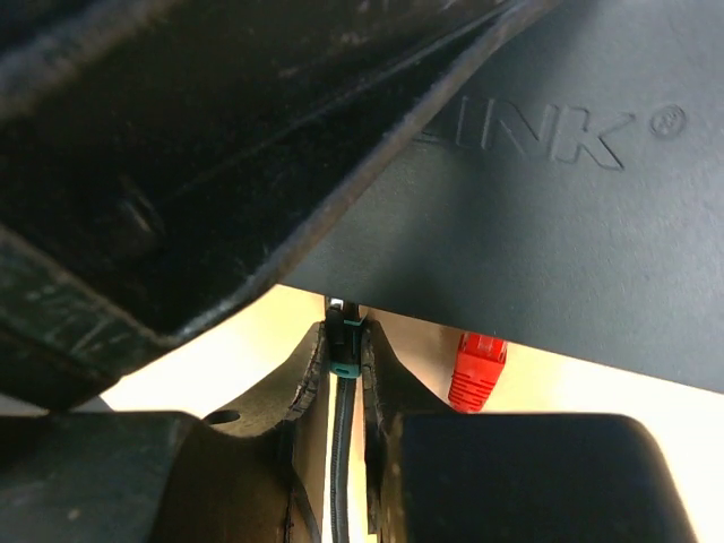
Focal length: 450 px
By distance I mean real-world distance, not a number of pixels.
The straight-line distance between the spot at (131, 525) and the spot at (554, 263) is 92 mm.
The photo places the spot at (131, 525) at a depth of 29 mm.
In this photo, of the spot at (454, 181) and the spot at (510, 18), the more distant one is the spot at (454, 181).
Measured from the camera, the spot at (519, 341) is 110 mm away.
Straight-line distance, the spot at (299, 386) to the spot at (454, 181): 54 mm.
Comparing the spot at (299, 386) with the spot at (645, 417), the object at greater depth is the spot at (645, 417).
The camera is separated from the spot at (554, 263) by 99 mm.
